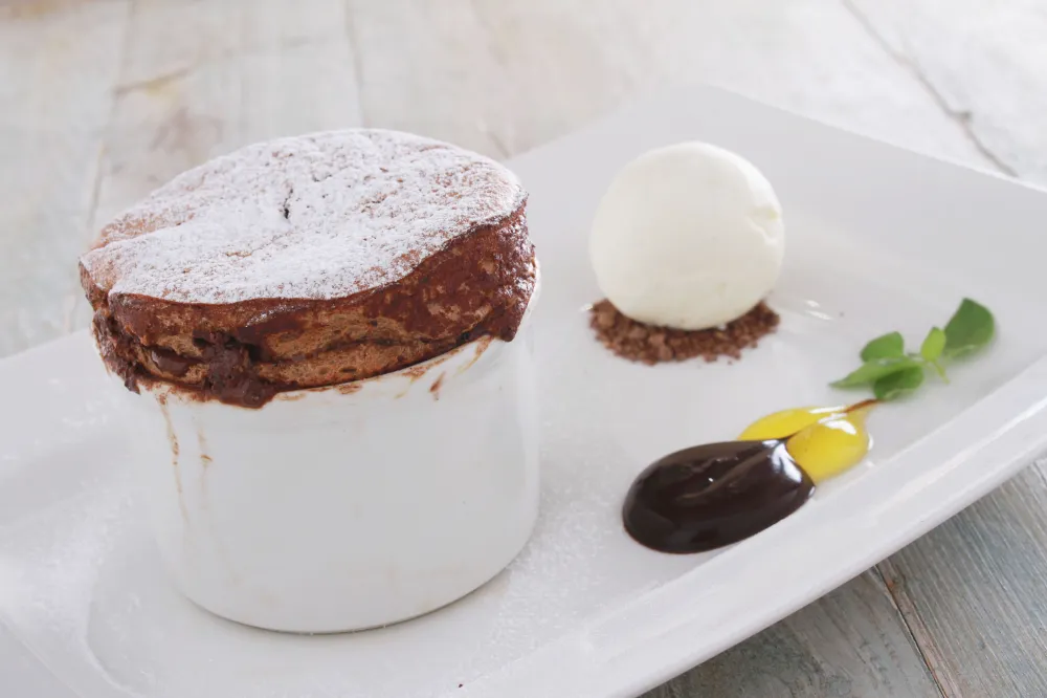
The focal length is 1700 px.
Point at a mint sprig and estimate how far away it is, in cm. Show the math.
Location: (930, 355)
Edges: (836, 387), (993, 318)
Size in pixels = sqrt((993 - 836)**2 + (387 - 318)**2) = 171 px
True size ~ 4.2 cm
Depth = focal length * true size / size in pixels = 1700 * 4.2 / 171 = 41.8 cm
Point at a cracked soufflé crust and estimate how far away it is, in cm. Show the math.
Location: (309, 264)
Edges: (92, 305), (526, 226)
Size in pixels = sqrt((526 - 92)**2 + (305 - 226)**2) = 441 px
True size ~ 8.7 cm
Depth = focal length * true size / size in pixels = 1700 * 8.7 / 441 = 33.5 cm
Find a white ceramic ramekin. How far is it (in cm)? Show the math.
Location: (347, 491)
Edges: (155, 528), (535, 453)
Size in pixels = sqrt((535 - 155)**2 + (528 - 453)**2) = 387 px
True size ~ 7.9 cm
Depth = focal length * true size / size in pixels = 1700 * 7.9 / 387 = 34.7 cm
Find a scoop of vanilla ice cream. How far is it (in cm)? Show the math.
Location: (688, 237)
Edges: (594, 268), (780, 205)
Size in pixels = sqrt((780 - 594)**2 + (268 - 205)**2) = 196 px
True size ~ 5.2 cm
Depth = focal length * true size / size in pixels = 1700 * 5.2 / 196 = 45.1 cm
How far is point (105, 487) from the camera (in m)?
0.41
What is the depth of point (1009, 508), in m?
0.37
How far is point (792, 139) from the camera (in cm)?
49.1
